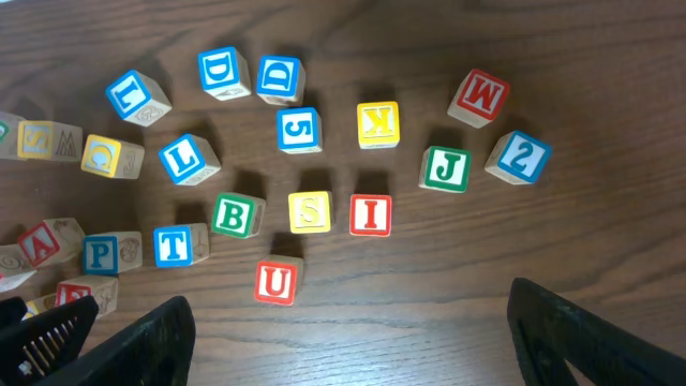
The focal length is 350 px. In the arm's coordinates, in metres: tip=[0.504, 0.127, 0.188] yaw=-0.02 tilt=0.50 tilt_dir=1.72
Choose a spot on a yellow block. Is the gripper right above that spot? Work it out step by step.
Yellow block: at (311, 203)
Where the gripper would land: (361, 249)
Gap right in the picture ≈ -0.037 m
Gap up in the picture ≈ 0.036 m
Picture right, in the arm's axes = (cos(yaw), sin(yaw)) = (cos(-0.02), sin(-0.02)) = (1.000, -0.020)
Picture up, in the arm's axes = (-sin(yaw), cos(yaw)) = (0.020, 1.000)
Move = gap right × picture right + gap up × picture up = -0.037 × (1.000, -0.020) + 0.036 × (0.020, 1.000) = (-0.036, 0.037) m
Goal = tip + move = (0.504, 0.127) + (-0.036, 0.037) = (0.468, 0.164) m
Distance to move = √((-0.036)² + 0.037²) = 0.052 m
Lined up (within 0.02 m)? 0.052 ≥ 0.02, so no
